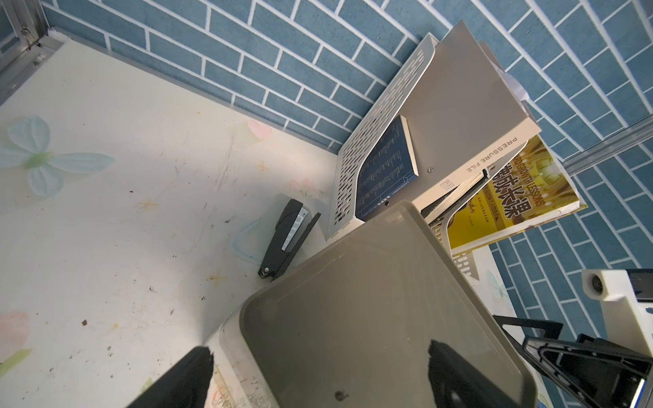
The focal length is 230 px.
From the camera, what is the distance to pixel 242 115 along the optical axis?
0.484 metres

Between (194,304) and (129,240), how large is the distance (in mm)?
114

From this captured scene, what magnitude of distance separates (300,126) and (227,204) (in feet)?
0.929

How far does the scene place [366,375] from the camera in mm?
137

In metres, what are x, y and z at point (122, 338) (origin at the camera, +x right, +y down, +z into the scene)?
(-0.217, 0.123, 0.251)

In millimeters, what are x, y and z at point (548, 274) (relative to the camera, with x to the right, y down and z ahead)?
(664, 152, 659)

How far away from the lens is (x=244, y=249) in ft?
1.179

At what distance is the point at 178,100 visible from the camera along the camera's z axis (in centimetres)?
42.1

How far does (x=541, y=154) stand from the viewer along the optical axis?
1.412 ft

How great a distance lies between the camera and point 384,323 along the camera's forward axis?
6.27 inches

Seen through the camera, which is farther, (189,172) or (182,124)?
(182,124)

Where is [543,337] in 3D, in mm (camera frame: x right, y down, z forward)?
(287, 142, 290)

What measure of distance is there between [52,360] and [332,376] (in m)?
0.287

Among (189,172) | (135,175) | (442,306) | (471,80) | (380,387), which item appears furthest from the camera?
(189,172)

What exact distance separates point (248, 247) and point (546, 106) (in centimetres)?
70.9

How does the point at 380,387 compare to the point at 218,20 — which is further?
the point at 218,20

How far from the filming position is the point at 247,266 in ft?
1.148

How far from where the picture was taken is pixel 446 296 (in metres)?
0.201

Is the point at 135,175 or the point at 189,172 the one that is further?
the point at 189,172

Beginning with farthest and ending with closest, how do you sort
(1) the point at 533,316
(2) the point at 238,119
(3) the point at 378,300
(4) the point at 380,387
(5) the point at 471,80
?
(1) the point at 533,316 → (2) the point at 238,119 → (5) the point at 471,80 → (3) the point at 378,300 → (4) the point at 380,387

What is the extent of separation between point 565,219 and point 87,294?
1.047 m

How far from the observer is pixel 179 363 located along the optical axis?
3.26 inches

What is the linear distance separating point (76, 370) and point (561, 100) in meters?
0.916
